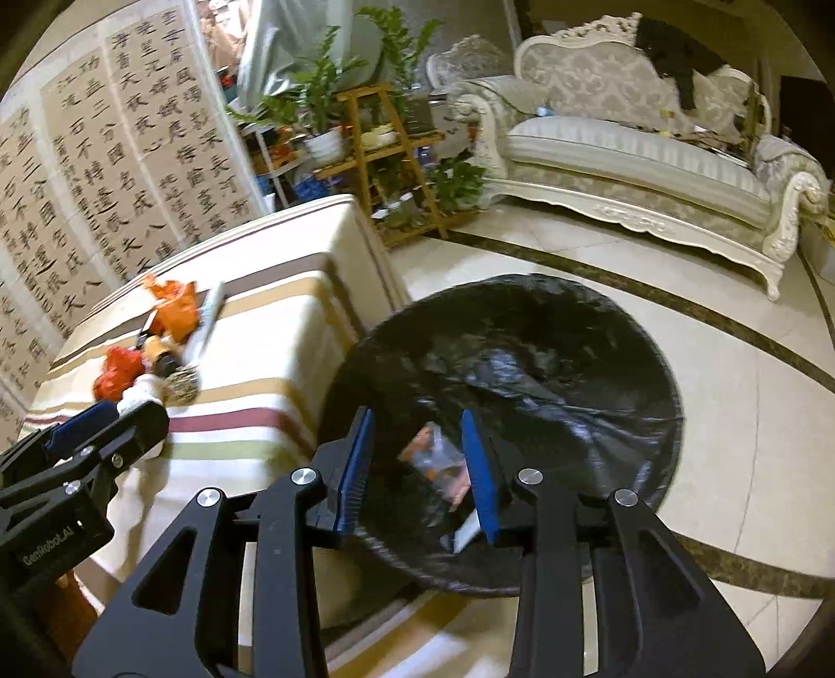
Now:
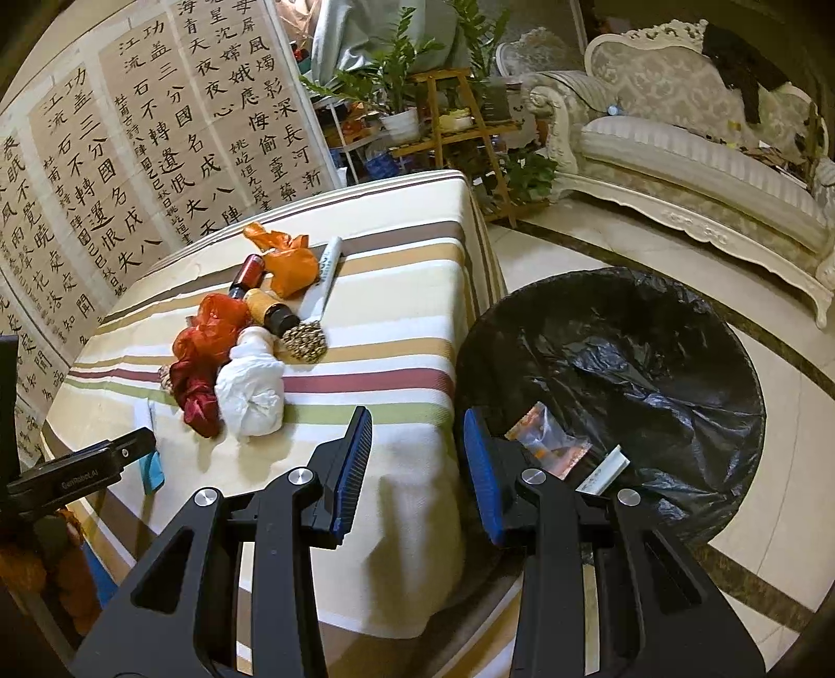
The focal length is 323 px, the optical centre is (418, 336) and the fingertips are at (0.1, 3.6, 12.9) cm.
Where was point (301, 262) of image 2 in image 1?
[182, 310]
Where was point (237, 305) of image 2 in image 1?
[132, 355]
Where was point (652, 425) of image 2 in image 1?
[546, 439]
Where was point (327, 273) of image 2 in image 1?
[208, 317]
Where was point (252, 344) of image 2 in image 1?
[141, 391]
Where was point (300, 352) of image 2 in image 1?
[178, 396]
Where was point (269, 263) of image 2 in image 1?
[159, 312]
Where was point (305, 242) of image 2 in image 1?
[191, 288]
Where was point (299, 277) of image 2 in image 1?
[182, 324]
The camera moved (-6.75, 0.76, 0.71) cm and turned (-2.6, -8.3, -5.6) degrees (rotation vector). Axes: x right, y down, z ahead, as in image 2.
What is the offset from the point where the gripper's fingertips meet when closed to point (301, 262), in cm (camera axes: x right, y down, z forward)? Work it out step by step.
In image 1: (182, 310)
Lens distortion: too large to triangulate
Depth: about 22.4 cm
Right of the camera: about -8.7 cm
Down from the camera: about -5.5 cm
Offset = (right, down, depth) - fingertips = (-8.7, -5.5, 22.4) - (0.1, 3.6, 12.9) = (-8.8, -9.1, 9.5) cm
Between the fingers? no
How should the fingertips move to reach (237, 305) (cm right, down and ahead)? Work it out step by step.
In image 1: (132, 355)
Lens distortion: too large to triangulate
Depth: about 21.1 cm
Right of the camera: about -13.5 cm
Down from the camera: about -2.3 cm
Offset = (right, down, depth) - fingertips = (-13.5, -2.3, 21.1) - (0.1, 3.6, 12.9) = (-13.6, -5.9, 8.2) cm
Between the fingers? no
